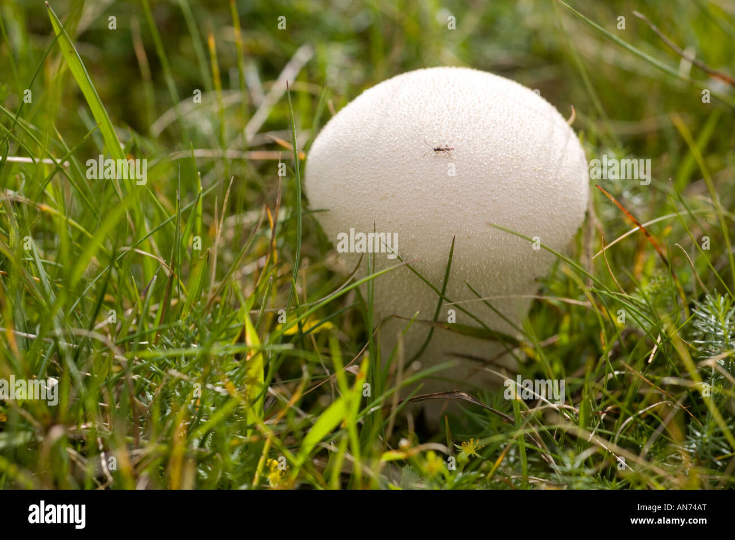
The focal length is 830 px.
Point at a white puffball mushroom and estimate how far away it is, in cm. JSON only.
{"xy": [451, 203], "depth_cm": 18.0}
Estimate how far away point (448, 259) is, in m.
0.186
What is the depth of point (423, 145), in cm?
18.1
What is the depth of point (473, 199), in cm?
18.0
